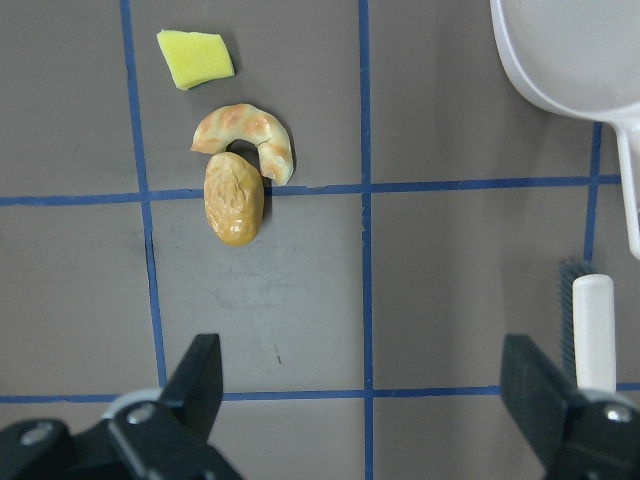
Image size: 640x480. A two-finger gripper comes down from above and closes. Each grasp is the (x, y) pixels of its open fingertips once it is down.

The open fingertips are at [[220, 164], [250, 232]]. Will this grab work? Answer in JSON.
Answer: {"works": false, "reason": "too_narrow"}

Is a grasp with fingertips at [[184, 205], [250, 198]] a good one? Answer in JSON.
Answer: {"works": false, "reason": "finger_hits_object"}

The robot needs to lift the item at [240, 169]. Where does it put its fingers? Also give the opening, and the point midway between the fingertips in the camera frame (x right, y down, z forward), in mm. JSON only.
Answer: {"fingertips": [[199, 197], [272, 200]], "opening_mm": 75, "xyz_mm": [-91, -41, 474]}

